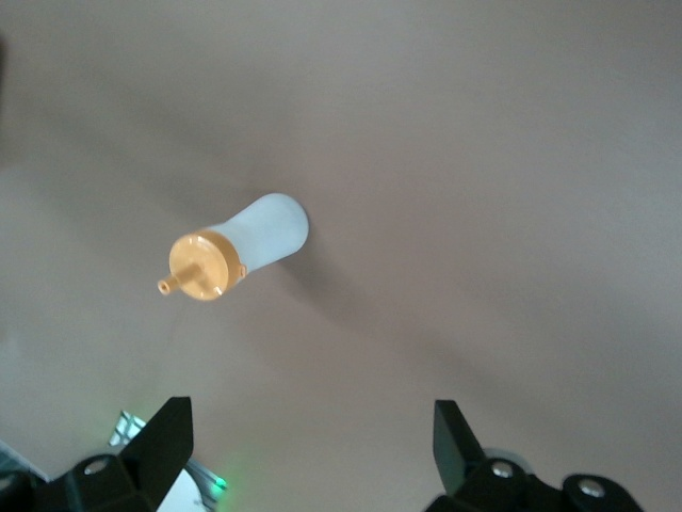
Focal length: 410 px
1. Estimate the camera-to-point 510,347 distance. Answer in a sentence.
The distance from the camera to point 510,347 is 43 cm.
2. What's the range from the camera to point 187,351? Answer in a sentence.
The camera is separated from point 187,351 by 56 cm.
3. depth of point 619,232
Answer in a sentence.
In this image, the depth of point 619,232 is roughly 37 cm.
